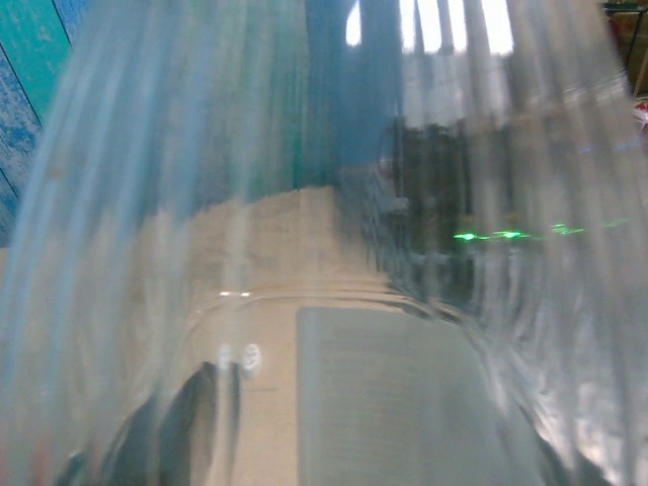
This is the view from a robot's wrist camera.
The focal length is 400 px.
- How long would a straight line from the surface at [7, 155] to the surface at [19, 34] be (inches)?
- It's about 7 in.
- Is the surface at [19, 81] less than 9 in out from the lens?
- no
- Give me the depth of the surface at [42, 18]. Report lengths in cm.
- Maybe 50 cm.
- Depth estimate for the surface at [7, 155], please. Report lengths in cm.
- 57 cm or so.
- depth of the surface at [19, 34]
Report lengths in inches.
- 20 in.
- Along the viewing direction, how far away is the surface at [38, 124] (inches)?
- The depth is 22 in.
